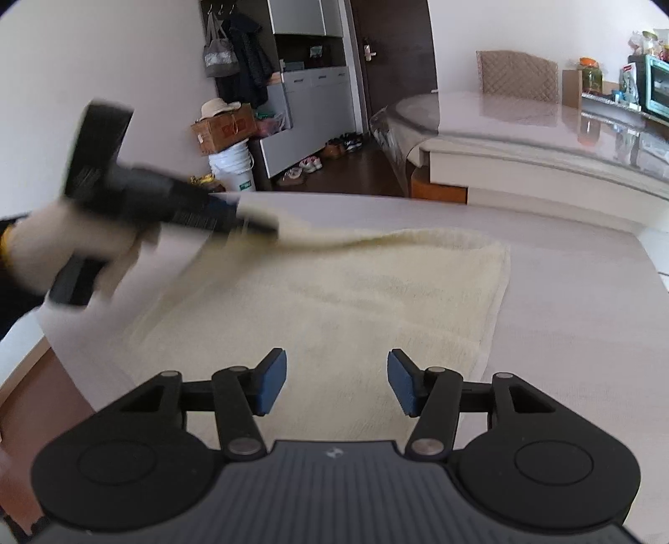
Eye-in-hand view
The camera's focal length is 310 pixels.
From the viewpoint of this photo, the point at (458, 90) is 139 cm away.
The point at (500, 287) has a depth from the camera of 23 cm.
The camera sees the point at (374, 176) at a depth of 228 cm.
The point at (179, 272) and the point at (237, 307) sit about 12 cm from each other.
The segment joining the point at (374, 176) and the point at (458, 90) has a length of 100 cm.
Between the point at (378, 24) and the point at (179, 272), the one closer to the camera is the point at (179, 272).
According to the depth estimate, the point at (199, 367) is 21 cm from the camera.
